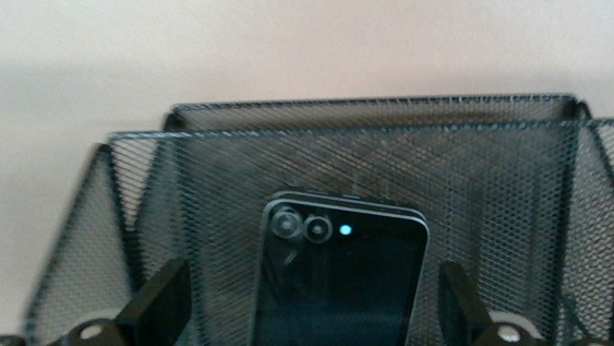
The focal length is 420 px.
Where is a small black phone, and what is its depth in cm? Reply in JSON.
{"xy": [341, 255], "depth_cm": 18.1}
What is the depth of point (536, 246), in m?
0.269
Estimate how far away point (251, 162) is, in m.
0.255
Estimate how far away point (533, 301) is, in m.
0.278
